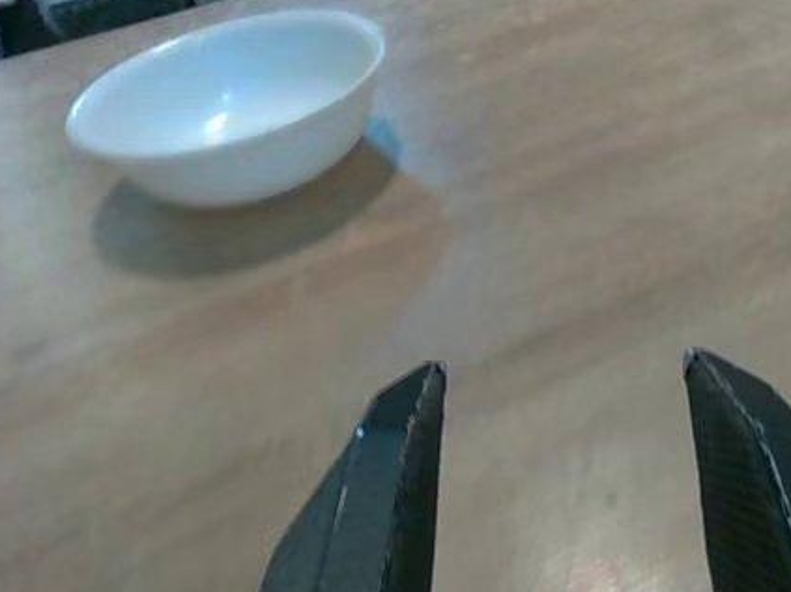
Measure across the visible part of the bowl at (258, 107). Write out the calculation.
Actual size ≈ 13.3 cm
Endpoints: (80, 152), (377, 77)
Size in pixels = √((377 - 80)² + (152 - 77)²) = 306 px
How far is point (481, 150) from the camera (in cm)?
37.1
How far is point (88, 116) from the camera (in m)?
0.36
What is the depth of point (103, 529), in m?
0.23
